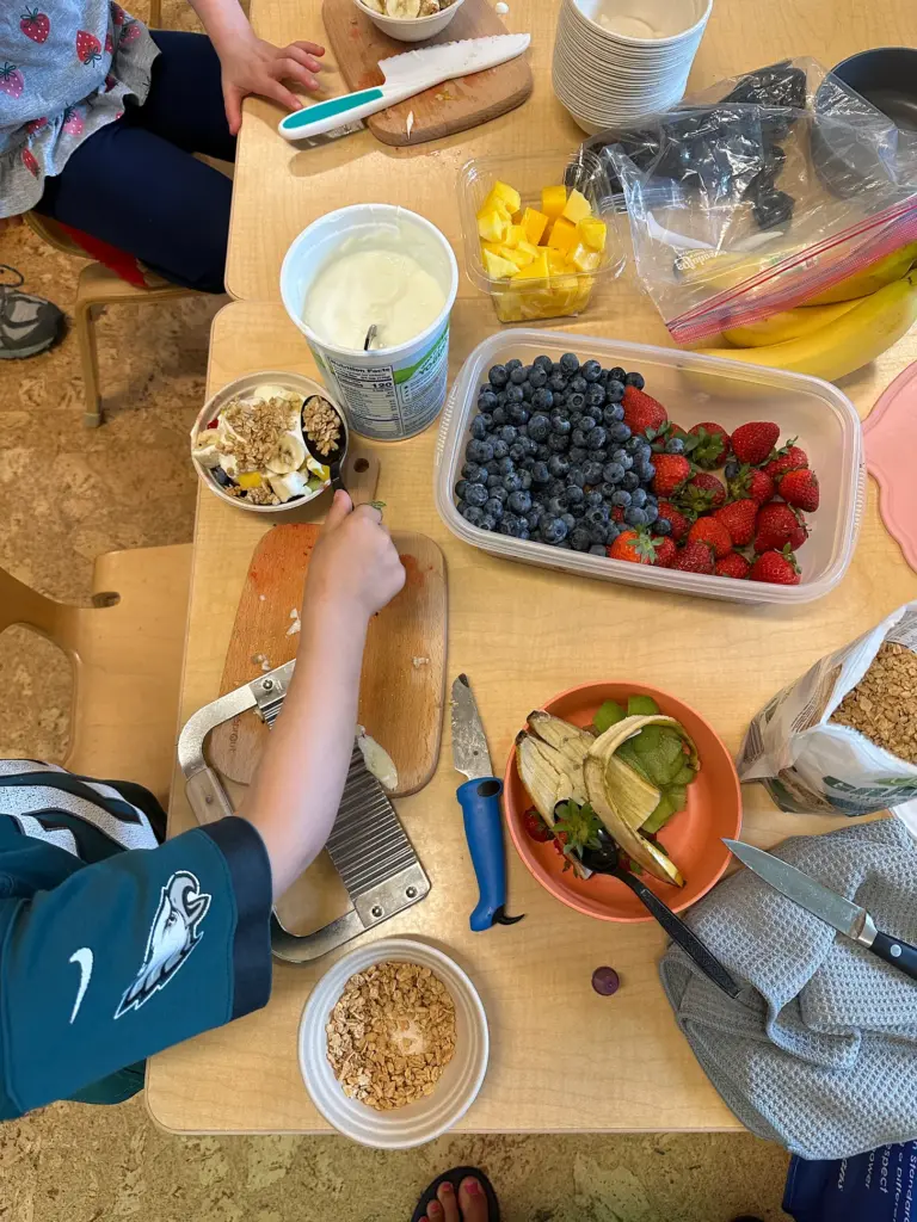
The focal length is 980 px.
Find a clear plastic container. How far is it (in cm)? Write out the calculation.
Pixel: (685, 406)
Edges: (444, 417), (862, 482)
Size in the image = sqrt((862 - 444)^2 + (482 - 417)^2) = 423 px
Physical size: about 32.9 cm
Distance from the camera = focal length * physical size / size in the image = 980 * 32.9 / 423 = 76.2 cm
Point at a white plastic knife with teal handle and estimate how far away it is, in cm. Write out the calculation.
Pixel: (405, 81)
Edges: (281, 133), (527, 35)
Size in the image = sqrt((527 - 281)^2 + (133 - 35)^2) = 265 px
Physical size: about 23.1 cm
Distance from the camera = focal length * physical size / size in the image = 980 * 23.1 / 265 = 85.4 cm
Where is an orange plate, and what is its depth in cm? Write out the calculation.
Pixel: (674, 837)
Edges: (542, 883), (727, 752)
Size in the image = sqrt((727 - 542)^2 + (883 - 752)^2) = 227 px
Physical size: about 15.6 cm
Distance from the camera = focal length * physical size / size in the image = 980 * 15.6 / 227 = 67.3 cm
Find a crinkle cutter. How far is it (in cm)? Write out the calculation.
Pixel: (350, 840)
Edges: (210, 703), (392, 915)
Size in the image = sqrt((392 - 210)^2 + (915 - 703)^2) = 279 px
Physical size: about 19.7 cm
Distance from the camera = focal length * physical size / size in the image = 980 * 19.7 / 279 = 69.2 cm
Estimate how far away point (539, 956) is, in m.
0.661
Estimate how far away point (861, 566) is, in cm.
74.5
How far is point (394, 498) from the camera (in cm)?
77.3
